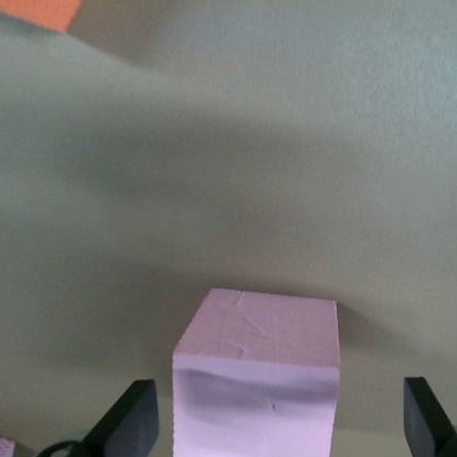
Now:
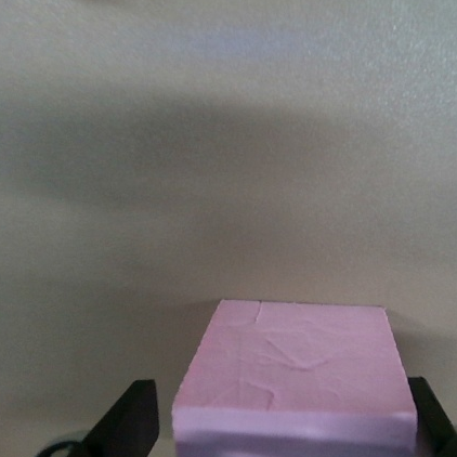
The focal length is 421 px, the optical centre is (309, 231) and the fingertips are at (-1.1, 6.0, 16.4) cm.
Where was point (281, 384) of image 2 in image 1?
[250, 345]
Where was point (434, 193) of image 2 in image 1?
[379, 216]
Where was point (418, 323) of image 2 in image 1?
[364, 315]
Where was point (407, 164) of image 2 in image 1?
[361, 192]
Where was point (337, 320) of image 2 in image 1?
[299, 307]
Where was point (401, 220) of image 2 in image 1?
[353, 235]
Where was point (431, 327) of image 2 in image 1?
[374, 319]
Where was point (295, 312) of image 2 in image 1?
[267, 300]
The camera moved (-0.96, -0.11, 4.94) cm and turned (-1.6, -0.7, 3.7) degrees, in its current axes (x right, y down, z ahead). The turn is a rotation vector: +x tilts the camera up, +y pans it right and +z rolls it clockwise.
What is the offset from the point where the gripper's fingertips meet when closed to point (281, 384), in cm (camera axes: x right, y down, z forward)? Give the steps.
Match in image 1: (250, 345)
Lens distortion: small
With the camera's turn undone = (250, 345) rotated by (1.6, 0.7, -3.7) degrees = (263, 336)
Disparity in y = 336 − 384 = -48 px
Pixels from centre = 336 − 231 = 105 px
Depth = (focal length × move down − pixels from centre × move ahead) ÷ disparity = (421 × (-0.11) − 105 × 4.94) ÷ (-48) = (-46.31 − 518.7) ÷ (-48) = -565.01 ÷ (-48) = 11.8 cm
Right of the camera = (x − centre x) × depth ÷ focal length = (281 − 309) × 11.8 ÷ 421 = -0.8 cm
Down from the camera = (y − centre y) × depth ÷ focal length = (384 − 231) × 11.8 ÷ 421 = 4.3 cm
Offset = (right, down, depth) − fingertips = (-0.8, 4.3, 11.8) − (-1.1, 6.0, 16.4) = (0.3, -1.7, -4.6) cm
Is that point where the fingertips would close? no
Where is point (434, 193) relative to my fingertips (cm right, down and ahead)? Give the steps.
Match in image 1: (379, 216)
Lens distortion: small
With the camera's turn undone = (379, 216) rotated by (1.6, 0.7, -3.7) degrees = (383, 200)
Disparity in x = 383 − 434 = -51 px
Pixels from centre = 383 − 309 = 74 px
Depth = (focal length × move right − pixels from centre × move ahead) ÷ disparity = (421 × (-0.96) − 74 × 4.94) ÷ (-51) = (-404.16 − 365.56) ÷ (-51) = -769.72 ÷ (-51) = 15.1 cm
Right of the camera = (x − centre x) × depth ÷ focal length = (434 − 309) × 15.1 ÷ 421 = 4.5 cm
Down from the camera = (y − centre y) × depth ÷ focal length = (193 − 231) × 15.1 ÷ 421 = -1.4 cm
Offset = (right, down, depth) − fingertips = (4.5, -1.4, 15.1) − (-1.1, 6.0, 16.4) = (5.6, -7.4, -1.3) cm
Is that point where the fingertips would close? no
